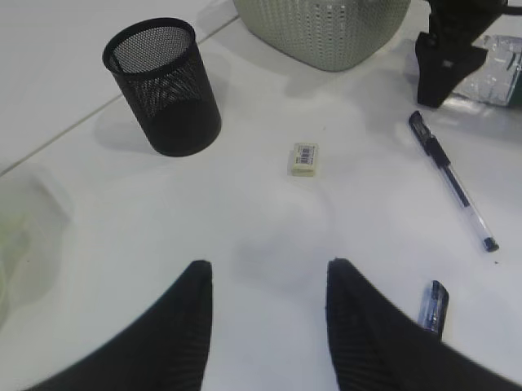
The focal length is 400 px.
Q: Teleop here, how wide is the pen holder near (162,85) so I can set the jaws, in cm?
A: 7.8 cm
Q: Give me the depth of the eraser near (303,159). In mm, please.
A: 369 mm
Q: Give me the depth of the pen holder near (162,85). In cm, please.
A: 34.3 cm
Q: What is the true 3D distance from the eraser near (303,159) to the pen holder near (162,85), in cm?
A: 14.0 cm
